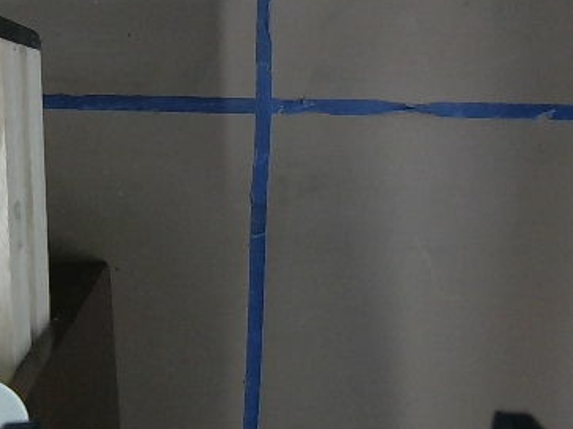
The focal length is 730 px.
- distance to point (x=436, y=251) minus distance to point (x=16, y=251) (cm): 19
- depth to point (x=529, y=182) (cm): 49
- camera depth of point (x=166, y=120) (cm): 46
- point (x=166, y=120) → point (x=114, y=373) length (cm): 17
